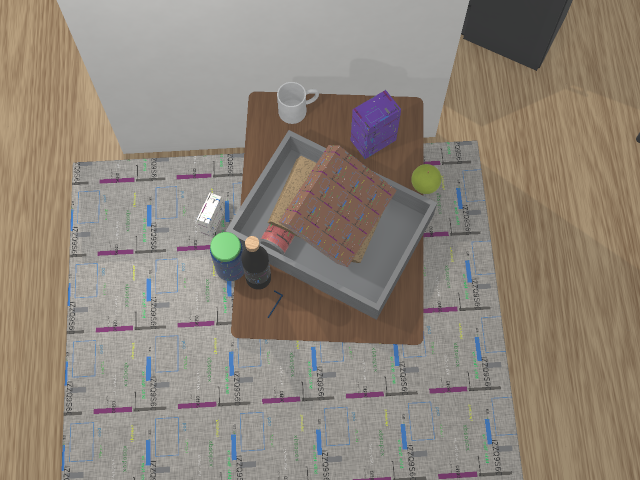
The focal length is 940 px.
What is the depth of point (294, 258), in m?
2.237
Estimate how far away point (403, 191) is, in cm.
222.1
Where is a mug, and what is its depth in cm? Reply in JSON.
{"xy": [293, 102], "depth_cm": 238.6}
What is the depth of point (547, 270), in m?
2.947
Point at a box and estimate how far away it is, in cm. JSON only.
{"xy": [375, 124], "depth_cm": 218.9}
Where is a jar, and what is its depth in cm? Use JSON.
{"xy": [227, 256], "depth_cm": 208.7}
